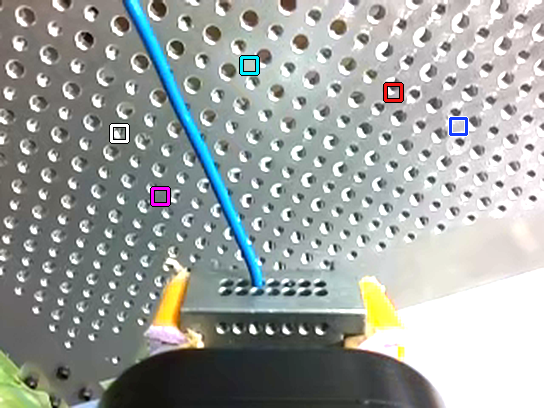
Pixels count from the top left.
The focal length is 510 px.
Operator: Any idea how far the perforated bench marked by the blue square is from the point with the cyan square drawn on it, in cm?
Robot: ~12.0 centimeters.
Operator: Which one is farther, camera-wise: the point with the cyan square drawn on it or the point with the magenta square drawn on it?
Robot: The point with the magenta square drawn on it.
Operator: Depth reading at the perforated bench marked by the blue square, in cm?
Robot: ~28.5 centimeters.
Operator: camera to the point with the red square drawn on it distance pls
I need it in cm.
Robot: ~27.2 centimeters.
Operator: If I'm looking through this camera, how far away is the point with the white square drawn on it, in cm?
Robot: ~28.0 centimeters.
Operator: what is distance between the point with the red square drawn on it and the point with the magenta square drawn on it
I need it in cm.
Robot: ~14.5 centimeters.
